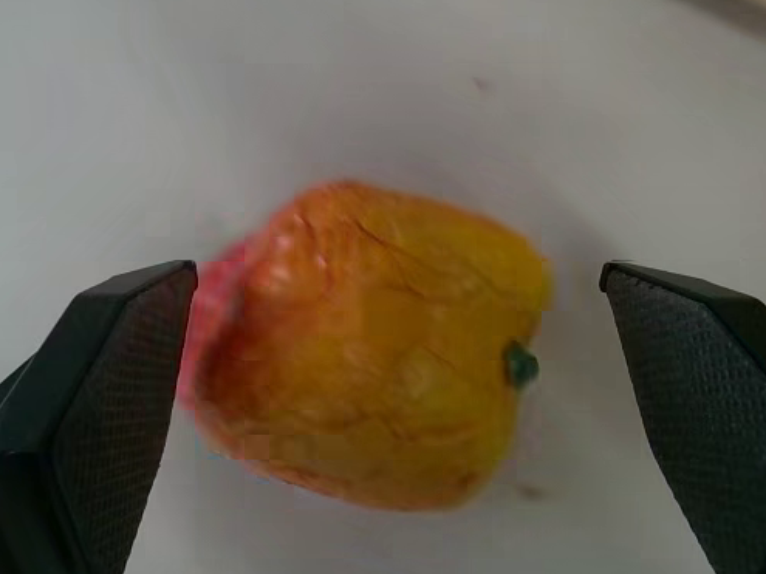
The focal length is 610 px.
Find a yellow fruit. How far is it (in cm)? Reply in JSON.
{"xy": [355, 361], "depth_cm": 8.4}
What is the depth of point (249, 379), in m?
0.090
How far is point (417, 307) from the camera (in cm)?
8.7
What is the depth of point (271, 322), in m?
0.091
